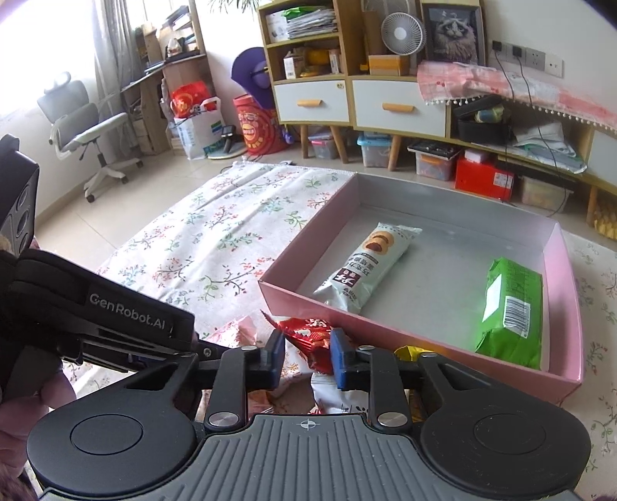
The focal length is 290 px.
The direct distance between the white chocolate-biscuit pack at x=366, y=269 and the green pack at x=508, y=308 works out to 4.5 inches.
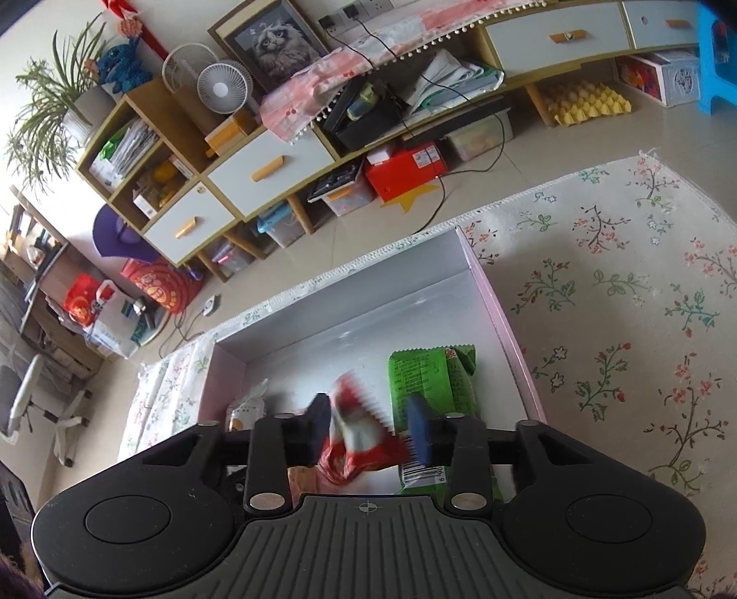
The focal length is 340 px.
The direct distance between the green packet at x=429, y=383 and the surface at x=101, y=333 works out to 72.9 inches.
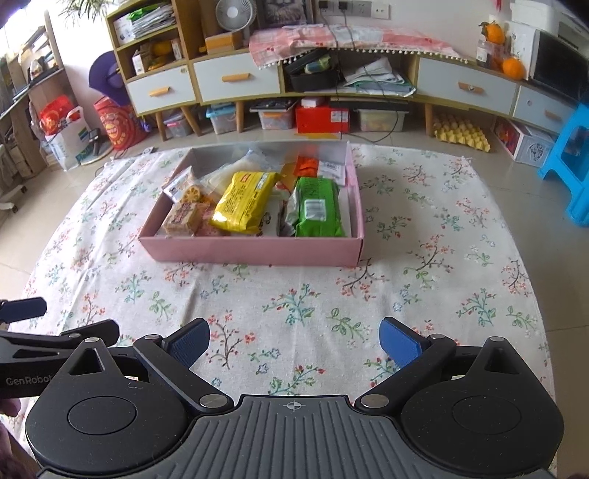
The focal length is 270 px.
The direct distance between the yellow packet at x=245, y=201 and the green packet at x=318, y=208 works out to 3.0 inches.
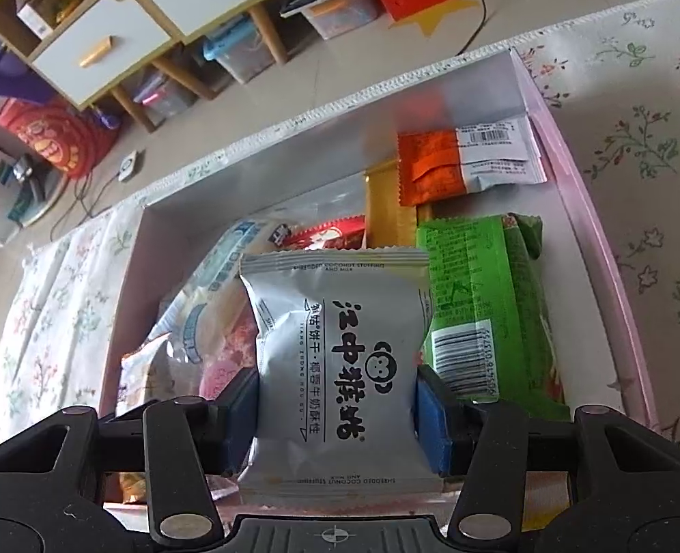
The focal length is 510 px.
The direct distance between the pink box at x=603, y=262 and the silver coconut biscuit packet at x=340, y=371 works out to 4.1 inches.
